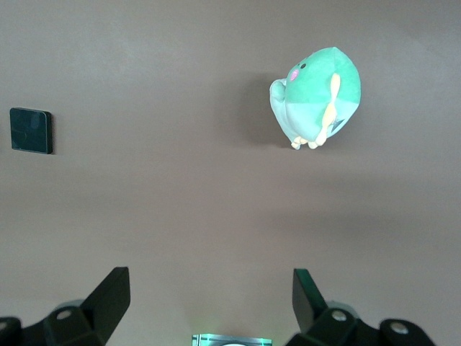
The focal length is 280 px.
Prompt: What's the minimum gripper opening that fits around the plush dinosaur?
(A) 106 mm
(B) 60 mm
Response: (A) 106 mm

Prompt: Give me the range from the camera to the plush dinosaur.
(A) 366 mm
(B) 2122 mm
(C) 1181 mm
(D) 657 mm
Response: (A) 366 mm

